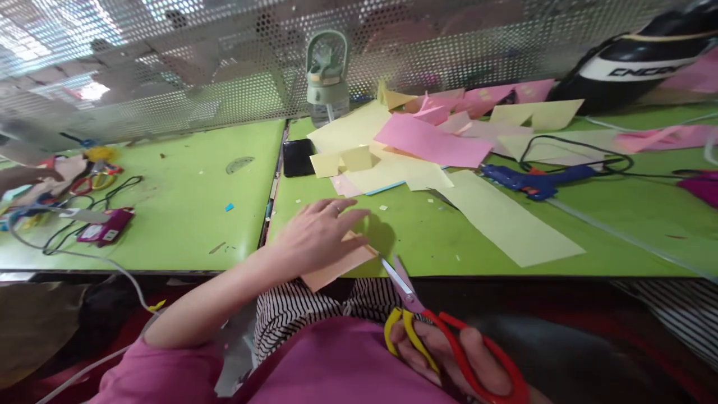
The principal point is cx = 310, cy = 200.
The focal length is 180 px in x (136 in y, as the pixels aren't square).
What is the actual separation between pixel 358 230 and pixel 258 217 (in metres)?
0.191

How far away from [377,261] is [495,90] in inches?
22.38

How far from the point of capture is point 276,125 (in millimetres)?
547

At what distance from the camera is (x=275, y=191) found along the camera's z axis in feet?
1.271

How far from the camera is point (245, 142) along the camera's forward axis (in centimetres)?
52.0

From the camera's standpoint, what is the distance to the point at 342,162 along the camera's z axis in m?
0.383

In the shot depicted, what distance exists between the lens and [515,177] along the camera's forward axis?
11.41 inches

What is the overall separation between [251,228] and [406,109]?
53.0cm

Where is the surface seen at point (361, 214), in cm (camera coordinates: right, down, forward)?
(6.4, 2.3, 22.3)

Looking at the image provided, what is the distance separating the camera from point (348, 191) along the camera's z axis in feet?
1.141

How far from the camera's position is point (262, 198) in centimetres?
38.0

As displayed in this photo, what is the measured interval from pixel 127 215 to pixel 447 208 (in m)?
0.688

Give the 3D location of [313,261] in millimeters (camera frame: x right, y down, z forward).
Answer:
(3, 79, 175)

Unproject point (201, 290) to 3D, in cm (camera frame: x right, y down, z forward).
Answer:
(-12.4, 13.5, 20.2)

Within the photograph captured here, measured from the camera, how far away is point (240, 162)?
1.549 ft

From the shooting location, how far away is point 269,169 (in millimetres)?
435

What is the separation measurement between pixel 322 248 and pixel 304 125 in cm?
52.5

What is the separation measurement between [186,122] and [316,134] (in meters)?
0.575
